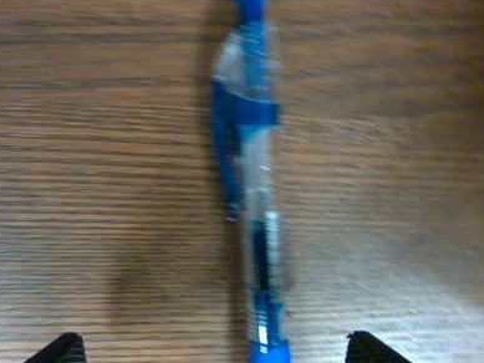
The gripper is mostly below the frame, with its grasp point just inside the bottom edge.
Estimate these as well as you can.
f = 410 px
1. What up/down adjustment of the end effector, in its own frame, centers it on the blue pen? (Unit: cm) Leave out the unit. Positive means down.
-5.1
2. Along the approach axis only, how far from the fingertips to the blue pen? (Unit: cm) Leave out the unit.
2.7
